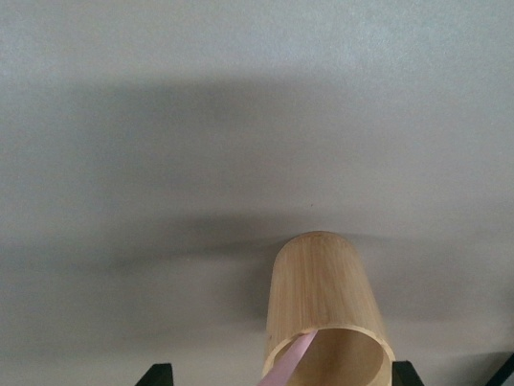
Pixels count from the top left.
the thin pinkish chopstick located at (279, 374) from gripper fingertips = 1.4 centimeters
